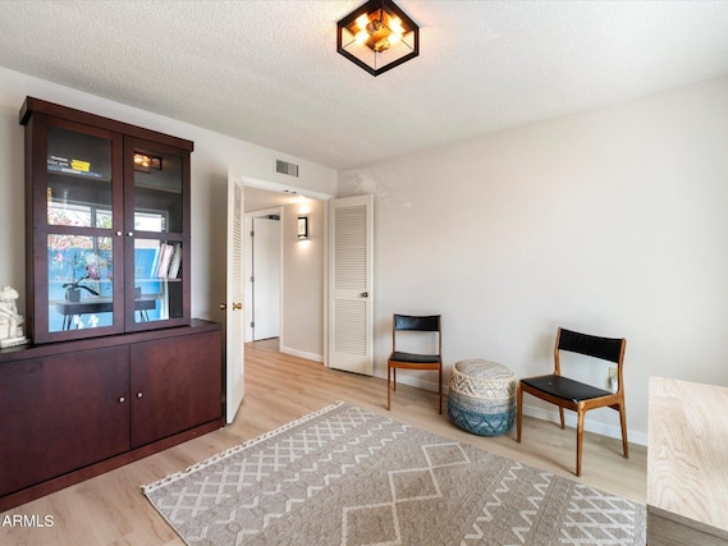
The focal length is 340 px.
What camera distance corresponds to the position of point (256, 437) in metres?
2.47

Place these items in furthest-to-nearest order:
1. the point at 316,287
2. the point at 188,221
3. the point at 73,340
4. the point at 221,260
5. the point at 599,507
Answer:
the point at 316,287 → the point at 221,260 → the point at 188,221 → the point at 73,340 → the point at 599,507

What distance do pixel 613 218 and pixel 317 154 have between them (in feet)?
9.07

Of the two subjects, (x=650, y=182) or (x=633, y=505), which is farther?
(x=650, y=182)

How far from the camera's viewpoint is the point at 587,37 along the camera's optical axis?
1.73m

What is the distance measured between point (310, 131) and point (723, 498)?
10.4 feet

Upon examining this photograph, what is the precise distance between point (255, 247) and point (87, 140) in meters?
3.53

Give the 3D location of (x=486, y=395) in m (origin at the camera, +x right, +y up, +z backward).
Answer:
(0.92, -0.92, -2.49)

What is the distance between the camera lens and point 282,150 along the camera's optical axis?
11.6 ft

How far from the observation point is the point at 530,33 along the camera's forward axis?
1.71 meters

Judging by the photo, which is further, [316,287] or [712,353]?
[316,287]

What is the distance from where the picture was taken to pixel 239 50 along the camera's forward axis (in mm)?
1891

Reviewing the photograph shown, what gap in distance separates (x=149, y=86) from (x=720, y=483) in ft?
10.7

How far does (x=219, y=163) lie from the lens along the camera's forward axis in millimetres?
3110

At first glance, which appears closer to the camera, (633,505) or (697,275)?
(633,505)

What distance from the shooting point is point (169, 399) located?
2.38 metres

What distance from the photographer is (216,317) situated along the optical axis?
3104mm

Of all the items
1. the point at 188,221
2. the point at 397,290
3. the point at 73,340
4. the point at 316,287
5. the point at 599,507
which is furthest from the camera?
the point at 316,287

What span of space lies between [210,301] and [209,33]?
6.82 feet

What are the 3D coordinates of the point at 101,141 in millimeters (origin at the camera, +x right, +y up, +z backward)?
(-1680, 845, -2193)

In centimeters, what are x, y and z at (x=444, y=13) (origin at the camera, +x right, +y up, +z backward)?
(38, 123, -158)

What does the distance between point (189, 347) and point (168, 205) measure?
107 cm

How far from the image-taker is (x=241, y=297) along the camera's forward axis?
9.97 ft
